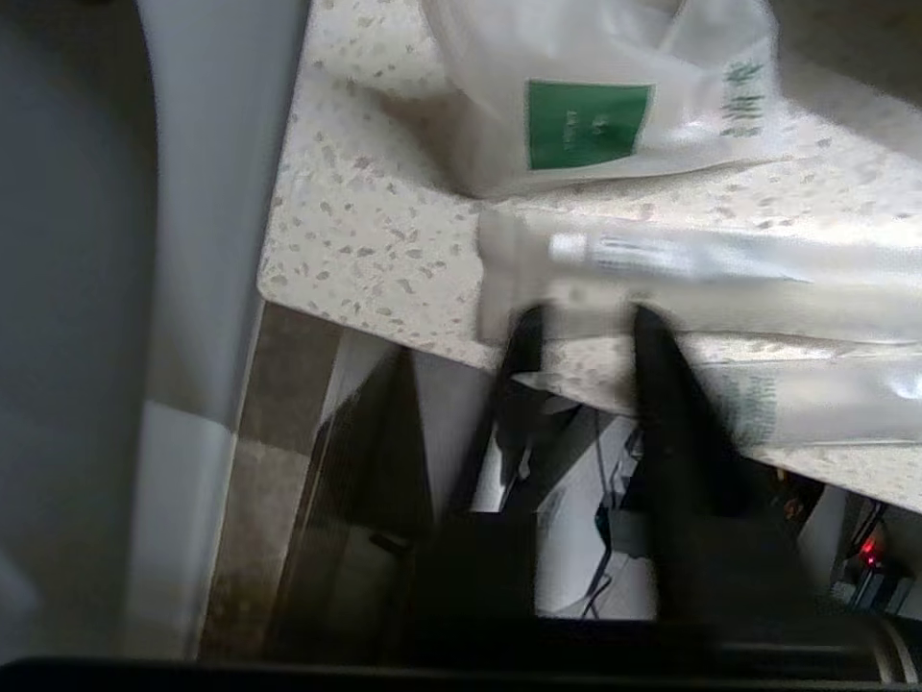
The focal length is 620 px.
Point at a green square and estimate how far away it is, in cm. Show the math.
Position in the image: (587, 116)
Endpoints: (527, 125), (642, 125)
Apparent size = 642 − 527 = 115 px
Real size ≈ 2.8 cm
Distance from the camera = focal length × real size / apparent size = 620 × 2.8 / 115 = 15.1 cm
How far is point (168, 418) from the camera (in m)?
0.49
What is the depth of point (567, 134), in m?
0.15
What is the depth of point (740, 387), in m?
0.19
